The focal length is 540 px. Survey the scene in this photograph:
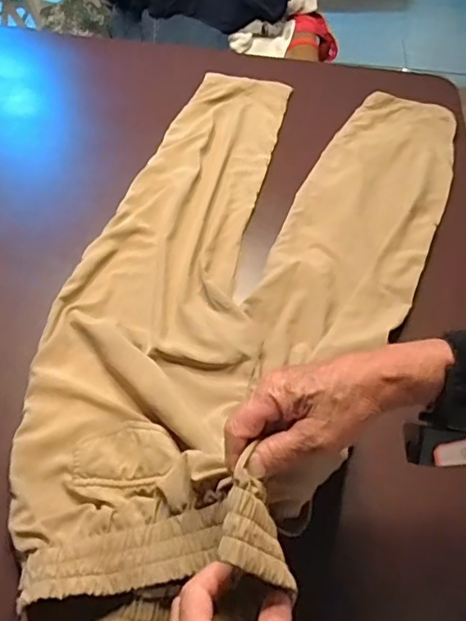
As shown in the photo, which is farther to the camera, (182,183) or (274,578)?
(182,183)

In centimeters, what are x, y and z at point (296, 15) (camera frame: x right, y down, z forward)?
(17.1, -78.1, 136.0)

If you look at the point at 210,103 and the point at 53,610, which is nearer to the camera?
the point at 53,610

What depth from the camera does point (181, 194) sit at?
2.574ft

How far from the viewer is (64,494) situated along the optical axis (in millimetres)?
566

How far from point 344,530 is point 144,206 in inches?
19.09

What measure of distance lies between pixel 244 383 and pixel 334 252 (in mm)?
239

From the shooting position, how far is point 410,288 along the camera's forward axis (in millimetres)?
732

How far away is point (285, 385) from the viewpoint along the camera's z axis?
1.409 feet

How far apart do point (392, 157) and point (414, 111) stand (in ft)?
0.489

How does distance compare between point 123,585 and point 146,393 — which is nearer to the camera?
point 123,585

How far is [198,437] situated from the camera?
1.861 ft

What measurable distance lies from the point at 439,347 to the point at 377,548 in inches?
10.26

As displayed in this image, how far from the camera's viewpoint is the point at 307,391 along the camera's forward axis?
0.421m

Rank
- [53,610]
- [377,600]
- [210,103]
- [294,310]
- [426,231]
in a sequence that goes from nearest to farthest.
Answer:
1. [53,610]
2. [377,600]
3. [294,310]
4. [426,231]
5. [210,103]

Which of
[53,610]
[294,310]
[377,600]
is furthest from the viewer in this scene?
[294,310]

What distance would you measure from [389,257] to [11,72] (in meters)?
0.775

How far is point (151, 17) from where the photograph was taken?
126.0 cm

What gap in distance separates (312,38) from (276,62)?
1.320 feet

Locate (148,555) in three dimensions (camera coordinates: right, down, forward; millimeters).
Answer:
(-77, 216, 513)

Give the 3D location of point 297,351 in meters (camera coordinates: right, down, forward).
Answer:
(0.077, 0.048, 0.675)

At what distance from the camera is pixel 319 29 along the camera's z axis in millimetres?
1397

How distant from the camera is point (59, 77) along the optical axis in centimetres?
96.9
